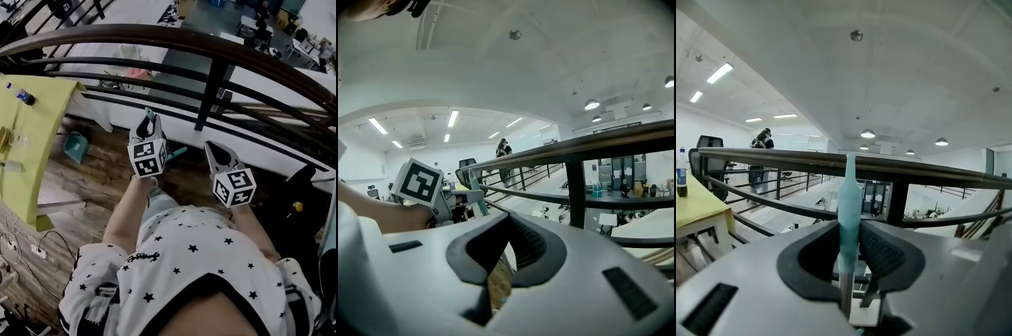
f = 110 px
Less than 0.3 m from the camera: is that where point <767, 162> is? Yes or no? no
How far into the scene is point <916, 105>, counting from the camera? 2.88 m
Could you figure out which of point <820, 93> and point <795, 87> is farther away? point <820, 93>
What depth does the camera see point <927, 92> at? 2.25 m
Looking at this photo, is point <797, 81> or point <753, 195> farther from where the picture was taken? point <797, 81>
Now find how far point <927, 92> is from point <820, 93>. 3.00 m
